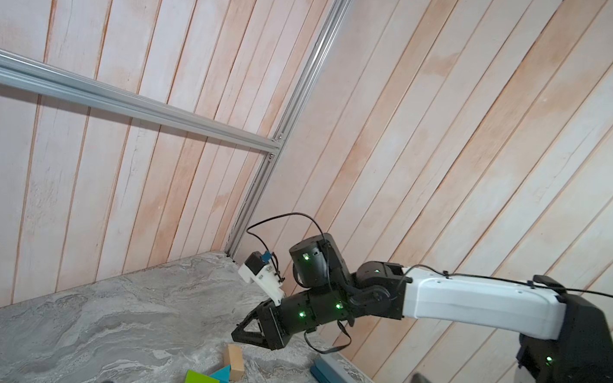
> How far away from the viewer does the surface at <573, 279> sit? Reply in plain English.
Roughly 72.0 cm from the viewpoint.
> How far off is the surface at <600, 234> from whoever took this picture? Reply in plain English.
The surface at <600, 234> sits about 71.1 cm away.
> Note to self: check how much farther the surface at <320, 73> is from the camera than the surface at <518, 118>. Reply in plain English.
Roughly 15.0 cm.
